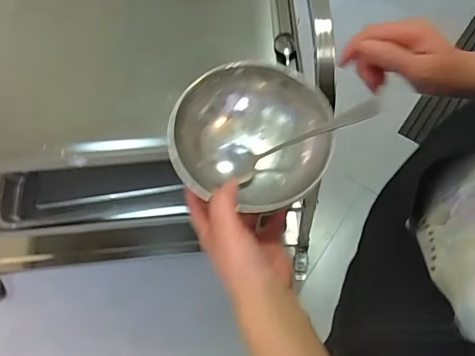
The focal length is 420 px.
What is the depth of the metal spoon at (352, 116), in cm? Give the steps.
Edge pixels: (216, 171), (379, 112)
Physical span across the view ≈ 16.4 cm
Span in the image = √((379 − 216)² + (171 − 112)²) = 173 px
Depth = focal length × physical span / span in the image = 420 × 16.4 / 173 = 39.8 cm
